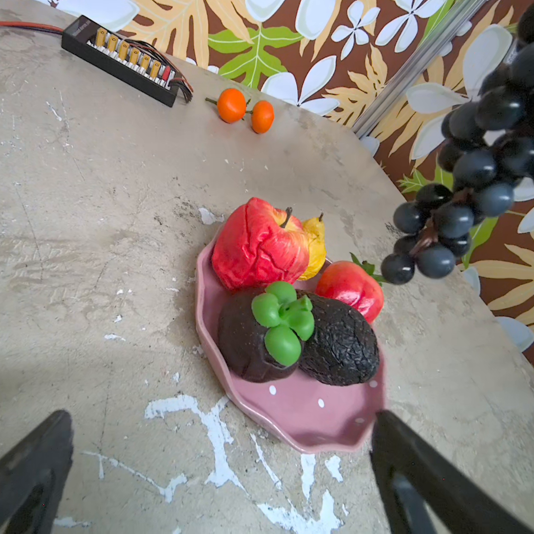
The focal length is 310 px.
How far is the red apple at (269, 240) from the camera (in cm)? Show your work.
True size ≈ 7.2 cm
Endpoints: (214, 248), (307, 235)
Size in pixels = √((307 - 214)² + (248 - 235)²) = 94 px
Distance = focal length · true size / size in pixels = 310 · 7.2 / 94 = 23.7 cm
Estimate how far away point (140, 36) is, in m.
0.502
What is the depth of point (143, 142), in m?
0.334
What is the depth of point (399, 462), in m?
0.081
